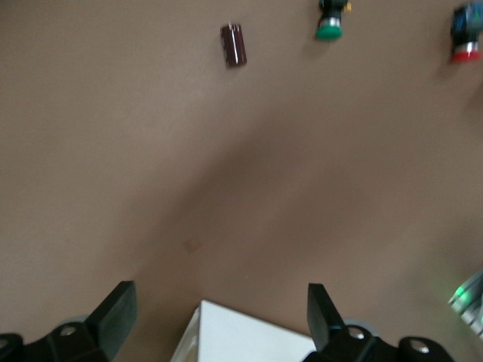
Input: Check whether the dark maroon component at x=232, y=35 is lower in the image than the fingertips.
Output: no
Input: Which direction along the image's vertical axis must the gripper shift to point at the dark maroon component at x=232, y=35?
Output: up
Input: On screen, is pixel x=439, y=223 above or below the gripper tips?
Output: above
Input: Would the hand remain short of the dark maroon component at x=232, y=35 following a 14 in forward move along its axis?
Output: no
